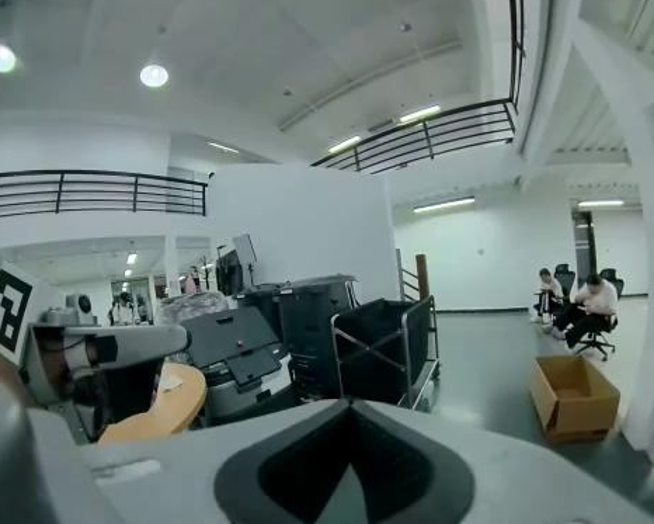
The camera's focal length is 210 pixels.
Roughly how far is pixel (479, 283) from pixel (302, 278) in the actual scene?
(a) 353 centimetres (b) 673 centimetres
a
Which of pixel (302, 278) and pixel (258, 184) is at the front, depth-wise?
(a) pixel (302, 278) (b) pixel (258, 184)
a
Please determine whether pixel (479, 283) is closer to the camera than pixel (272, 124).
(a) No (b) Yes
b
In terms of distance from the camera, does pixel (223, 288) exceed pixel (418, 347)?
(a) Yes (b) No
a
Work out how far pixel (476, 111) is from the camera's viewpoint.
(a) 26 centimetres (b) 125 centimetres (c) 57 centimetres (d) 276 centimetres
d
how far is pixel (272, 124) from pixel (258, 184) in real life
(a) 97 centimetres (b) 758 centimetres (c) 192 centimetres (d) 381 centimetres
d
